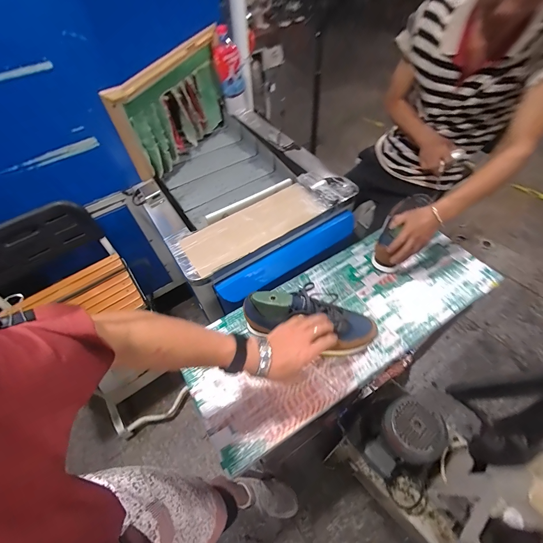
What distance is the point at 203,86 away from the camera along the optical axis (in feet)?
3.703

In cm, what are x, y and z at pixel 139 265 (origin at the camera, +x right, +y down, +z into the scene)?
(-59.2, -2.9, 128.9)

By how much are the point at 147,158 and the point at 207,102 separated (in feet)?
1.244

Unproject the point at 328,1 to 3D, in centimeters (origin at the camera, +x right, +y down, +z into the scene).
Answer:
(26.7, -125.9, 133.8)

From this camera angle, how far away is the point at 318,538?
103.2cm

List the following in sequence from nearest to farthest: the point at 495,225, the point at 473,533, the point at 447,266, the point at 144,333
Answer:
the point at 144,333 → the point at 473,533 → the point at 447,266 → the point at 495,225

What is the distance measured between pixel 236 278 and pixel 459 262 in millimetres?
632

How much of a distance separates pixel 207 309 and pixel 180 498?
491 mm

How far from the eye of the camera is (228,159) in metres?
1.147

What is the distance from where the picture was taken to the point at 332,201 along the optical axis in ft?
2.820

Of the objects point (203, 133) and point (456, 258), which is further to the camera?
point (203, 133)

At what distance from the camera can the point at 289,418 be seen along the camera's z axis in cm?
61.0

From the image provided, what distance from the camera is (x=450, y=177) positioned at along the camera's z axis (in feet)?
3.241

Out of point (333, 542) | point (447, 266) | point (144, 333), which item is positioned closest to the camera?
point (144, 333)

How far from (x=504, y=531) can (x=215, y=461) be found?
1025 millimetres

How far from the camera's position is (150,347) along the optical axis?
358 mm

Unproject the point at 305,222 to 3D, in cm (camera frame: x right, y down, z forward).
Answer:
(10.3, -14.8, 85.8)

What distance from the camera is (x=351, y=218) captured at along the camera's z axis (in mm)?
924

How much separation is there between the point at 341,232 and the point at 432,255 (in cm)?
26.9

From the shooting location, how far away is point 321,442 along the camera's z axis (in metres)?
1.205

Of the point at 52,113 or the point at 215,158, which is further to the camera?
the point at 215,158

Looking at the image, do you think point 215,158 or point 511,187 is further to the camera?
point 511,187

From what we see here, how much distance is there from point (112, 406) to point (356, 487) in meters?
1.025
